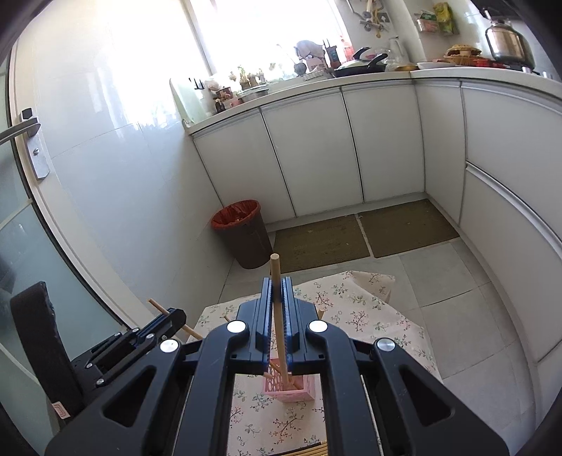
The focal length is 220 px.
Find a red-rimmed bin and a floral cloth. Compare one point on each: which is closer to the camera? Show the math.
Red-rimmed bin: pixel (239, 223), depth ≈ 96.9 cm
Floral cloth: pixel (361, 309), depth ≈ 47.1 cm
Depths: 47.1 < 96.9
Closer: floral cloth
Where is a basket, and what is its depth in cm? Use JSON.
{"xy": [274, 387], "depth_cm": 30.8}
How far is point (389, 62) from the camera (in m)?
0.865
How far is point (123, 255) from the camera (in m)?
0.549
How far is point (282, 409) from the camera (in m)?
0.327
